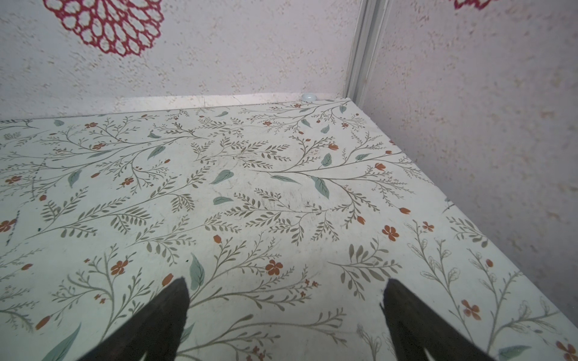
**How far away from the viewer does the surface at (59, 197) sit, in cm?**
The depth is 23.8 cm.

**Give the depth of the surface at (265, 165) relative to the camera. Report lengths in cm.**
That's 29.1 cm.

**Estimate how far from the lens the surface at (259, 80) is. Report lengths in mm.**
452 mm or so.

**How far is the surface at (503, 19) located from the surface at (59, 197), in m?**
About 0.532 m, straight-line.

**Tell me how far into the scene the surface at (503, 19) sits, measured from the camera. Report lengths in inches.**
Depth: 8.5 in.

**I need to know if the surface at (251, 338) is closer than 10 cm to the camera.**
no

